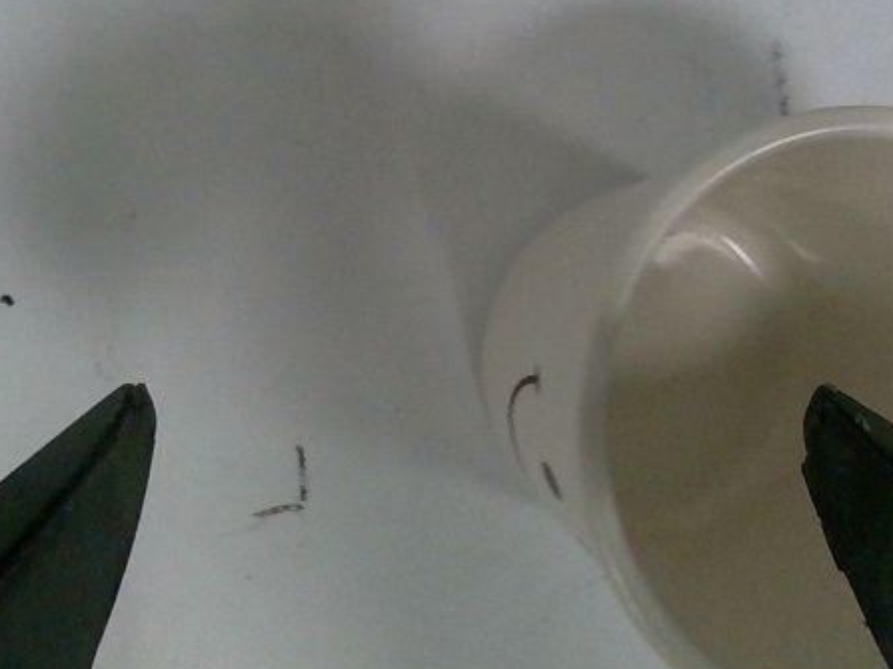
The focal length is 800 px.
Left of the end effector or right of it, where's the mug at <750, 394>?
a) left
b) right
b) right
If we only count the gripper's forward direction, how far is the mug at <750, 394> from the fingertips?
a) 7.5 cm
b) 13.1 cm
a) 7.5 cm
